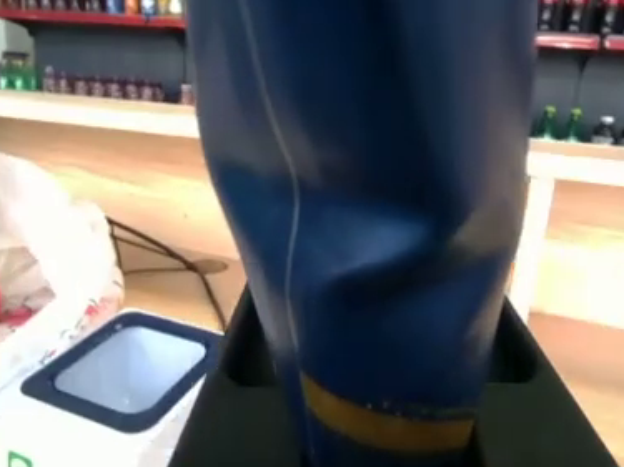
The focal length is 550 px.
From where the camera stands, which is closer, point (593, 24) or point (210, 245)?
point (210, 245)

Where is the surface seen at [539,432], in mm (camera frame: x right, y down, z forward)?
(30, 26, 70)

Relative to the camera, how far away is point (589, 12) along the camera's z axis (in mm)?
1848

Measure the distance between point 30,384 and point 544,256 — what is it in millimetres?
451

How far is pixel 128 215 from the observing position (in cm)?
70.6

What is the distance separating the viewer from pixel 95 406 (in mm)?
286

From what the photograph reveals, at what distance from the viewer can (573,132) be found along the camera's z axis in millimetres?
1775

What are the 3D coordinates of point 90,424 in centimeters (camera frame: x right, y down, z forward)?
(-10.9, 9.5, 27.1)

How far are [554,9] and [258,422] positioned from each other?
212.8cm

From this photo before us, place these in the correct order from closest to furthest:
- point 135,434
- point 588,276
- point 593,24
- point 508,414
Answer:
point 508,414 → point 135,434 → point 588,276 → point 593,24

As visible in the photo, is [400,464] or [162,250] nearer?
[400,464]

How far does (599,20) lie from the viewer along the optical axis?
1845mm

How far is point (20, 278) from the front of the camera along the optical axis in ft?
1.695

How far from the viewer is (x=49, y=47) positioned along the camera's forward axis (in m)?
2.089

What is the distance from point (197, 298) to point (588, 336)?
0.383 meters

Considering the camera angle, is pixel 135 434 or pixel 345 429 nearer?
pixel 345 429

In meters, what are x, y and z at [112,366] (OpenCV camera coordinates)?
(-0.116, 0.078, 0.321)

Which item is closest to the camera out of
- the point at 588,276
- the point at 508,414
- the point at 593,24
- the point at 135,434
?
the point at 508,414

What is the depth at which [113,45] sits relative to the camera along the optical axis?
2028 mm

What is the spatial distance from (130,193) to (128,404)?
44.9 centimetres

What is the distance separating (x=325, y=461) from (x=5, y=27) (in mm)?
2584

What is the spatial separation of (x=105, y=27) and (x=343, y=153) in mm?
2237

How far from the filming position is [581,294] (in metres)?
0.532
